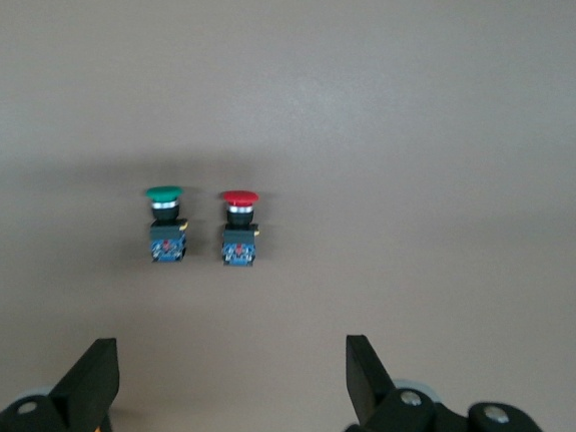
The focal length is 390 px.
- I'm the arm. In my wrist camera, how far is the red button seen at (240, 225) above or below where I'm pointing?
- up by 0.005 metres
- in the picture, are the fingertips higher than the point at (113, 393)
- yes
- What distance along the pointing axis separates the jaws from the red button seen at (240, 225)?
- 0.259 metres
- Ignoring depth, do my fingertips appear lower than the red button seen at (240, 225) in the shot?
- yes
